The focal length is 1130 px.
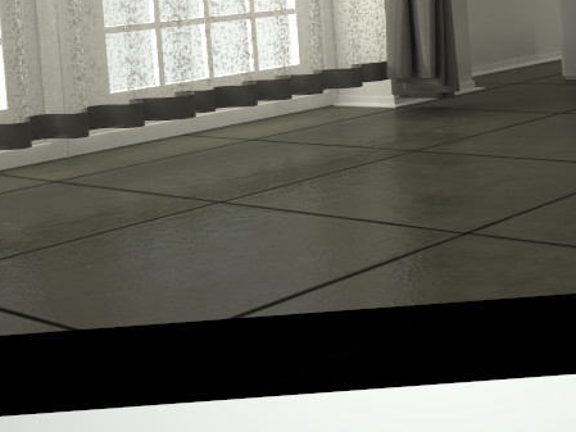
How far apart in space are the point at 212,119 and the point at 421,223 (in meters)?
1.53

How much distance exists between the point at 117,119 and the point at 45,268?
3.13 feet

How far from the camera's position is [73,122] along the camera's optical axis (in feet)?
8.74

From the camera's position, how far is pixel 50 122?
2.71 m

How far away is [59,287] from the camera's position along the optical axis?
5.78ft

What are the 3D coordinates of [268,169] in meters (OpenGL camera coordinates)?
(-0.04, 0.10, -2.60)

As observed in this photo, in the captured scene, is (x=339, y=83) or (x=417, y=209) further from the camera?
(x=339, y=83)

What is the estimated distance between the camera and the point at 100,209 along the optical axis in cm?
233

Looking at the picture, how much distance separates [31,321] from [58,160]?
1.47 m

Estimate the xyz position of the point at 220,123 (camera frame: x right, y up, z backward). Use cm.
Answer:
(-20, 27, -338)

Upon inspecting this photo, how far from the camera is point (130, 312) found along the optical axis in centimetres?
160

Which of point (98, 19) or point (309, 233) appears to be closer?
point (309, 233)

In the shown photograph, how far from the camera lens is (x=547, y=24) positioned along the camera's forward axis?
4576mm

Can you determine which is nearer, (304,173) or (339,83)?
(304,173)

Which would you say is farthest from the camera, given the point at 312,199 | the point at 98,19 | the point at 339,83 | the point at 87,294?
the point at 339,83

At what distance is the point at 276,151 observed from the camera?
2.84 metres

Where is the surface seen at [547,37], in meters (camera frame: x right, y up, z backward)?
(1.07, 0.72, -4.58)

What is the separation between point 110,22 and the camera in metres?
2.75

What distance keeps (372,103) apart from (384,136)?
680 millimetres

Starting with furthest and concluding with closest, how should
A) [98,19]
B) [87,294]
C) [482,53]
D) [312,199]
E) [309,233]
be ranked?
1. [482,53]
2. [98,19]
3. [312,199]
4. [309,233]
5. [87,294]

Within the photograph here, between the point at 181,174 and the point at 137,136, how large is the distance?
0.60 m

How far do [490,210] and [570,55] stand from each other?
2.03 meters

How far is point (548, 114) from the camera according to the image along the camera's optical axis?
305 cm
